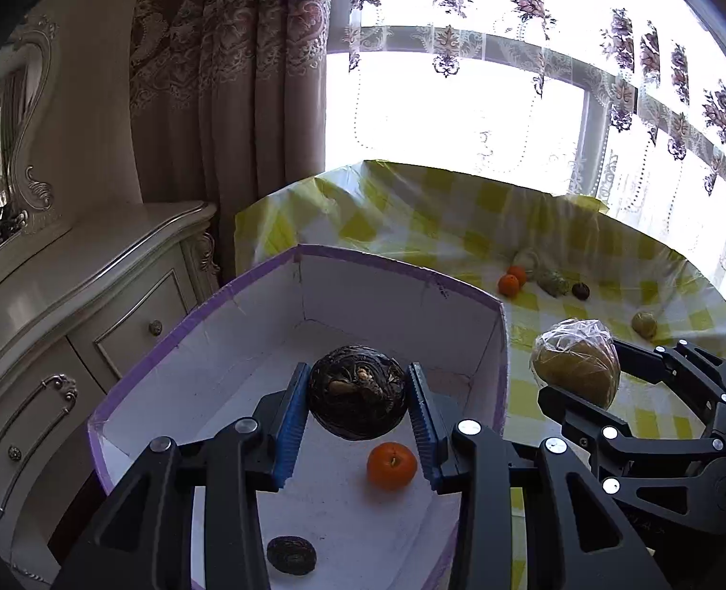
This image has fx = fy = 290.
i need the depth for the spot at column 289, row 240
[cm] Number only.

36

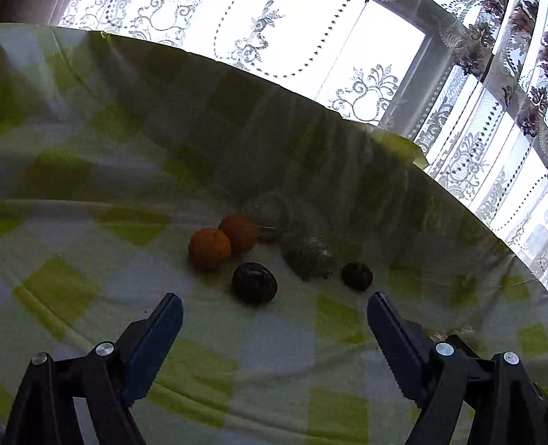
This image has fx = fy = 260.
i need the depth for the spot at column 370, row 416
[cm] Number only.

16

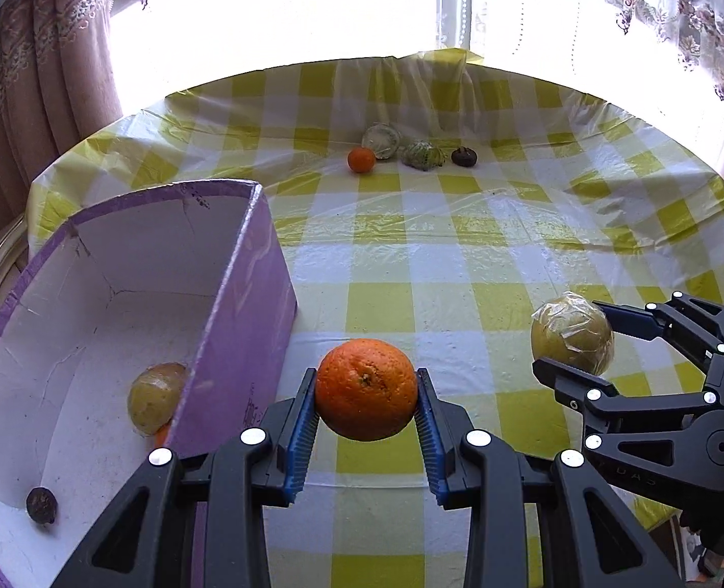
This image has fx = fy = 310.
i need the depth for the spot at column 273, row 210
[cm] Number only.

38

